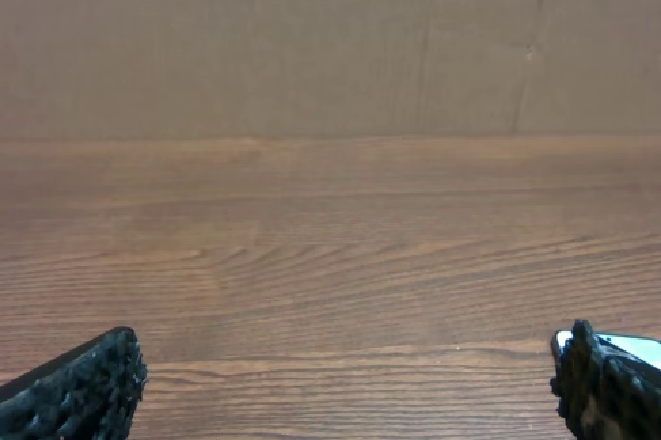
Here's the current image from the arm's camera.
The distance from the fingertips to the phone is 28.8 cm.
